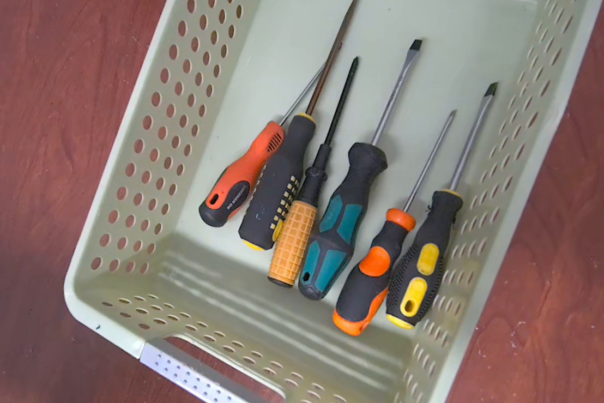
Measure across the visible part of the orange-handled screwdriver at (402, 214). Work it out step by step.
Physical span ≈ 15.5 cm
Edges: (344, 331), (455, 110)
Span in pixels = √((455 − 344)² + (331 − 110)²) = 247 px
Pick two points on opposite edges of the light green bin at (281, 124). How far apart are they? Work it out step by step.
Physical span ≈ 21.4 cm
Edges: (140, 71), (520, 215)
Span in pixels = √((520 − 140)² + (215 − 71)²) = 406 px
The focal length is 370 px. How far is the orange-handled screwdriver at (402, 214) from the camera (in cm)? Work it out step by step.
Distance from the camera = focal length × physical span / span in pixels = 370 × 15.5 / 247 = 23.2 cm
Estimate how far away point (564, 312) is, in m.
0.220
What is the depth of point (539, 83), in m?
0.182
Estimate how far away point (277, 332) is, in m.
0.265
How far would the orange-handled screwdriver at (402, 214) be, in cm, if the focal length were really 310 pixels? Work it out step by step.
Distance from the camera = focal length × physical span / span in pixels = 310 × 15.5 / 247 = 19.5 cm
